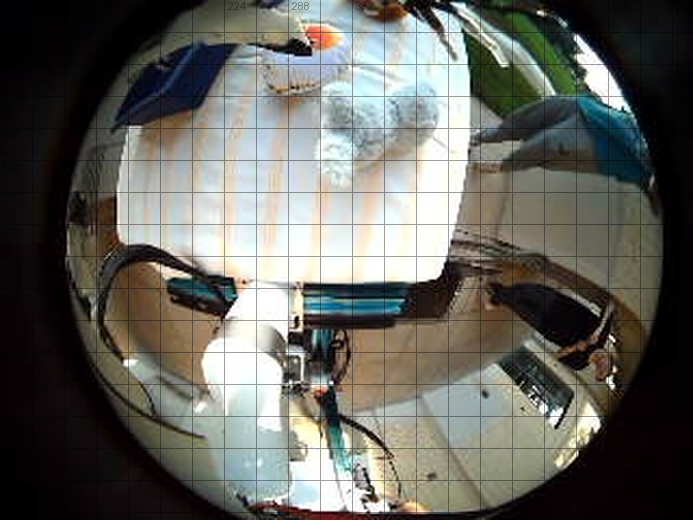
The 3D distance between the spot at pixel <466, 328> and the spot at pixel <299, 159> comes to 1345 millimetres.
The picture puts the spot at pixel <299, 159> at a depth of 174 millimetres.
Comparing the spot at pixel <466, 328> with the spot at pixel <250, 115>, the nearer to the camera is the spot at pixel <250, 115>.
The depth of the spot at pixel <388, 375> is 1017 millimetres.
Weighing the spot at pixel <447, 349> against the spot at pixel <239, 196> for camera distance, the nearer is the spot at pixel <239, 196>.
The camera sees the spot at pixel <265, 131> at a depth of 161 millimetres.
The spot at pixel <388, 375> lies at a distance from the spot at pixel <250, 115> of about 1526 millimetres.
